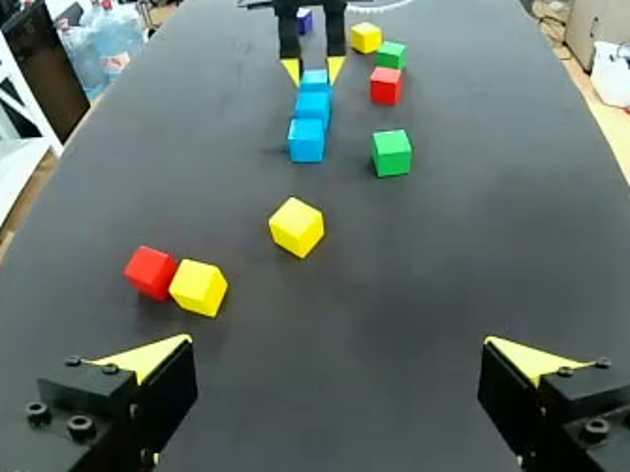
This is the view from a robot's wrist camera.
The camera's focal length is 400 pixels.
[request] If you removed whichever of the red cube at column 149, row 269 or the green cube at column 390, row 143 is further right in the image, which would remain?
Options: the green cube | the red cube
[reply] the red cube
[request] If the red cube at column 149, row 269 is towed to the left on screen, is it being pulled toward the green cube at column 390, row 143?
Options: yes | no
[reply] no
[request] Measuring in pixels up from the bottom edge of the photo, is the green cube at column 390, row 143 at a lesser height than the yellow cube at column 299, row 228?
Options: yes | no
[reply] no
